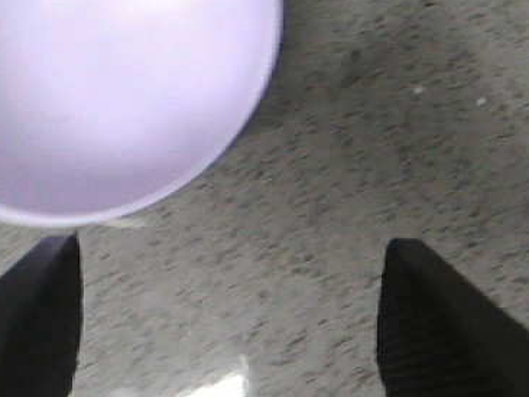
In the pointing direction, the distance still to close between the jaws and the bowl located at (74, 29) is 7 inches.
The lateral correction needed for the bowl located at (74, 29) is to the left.
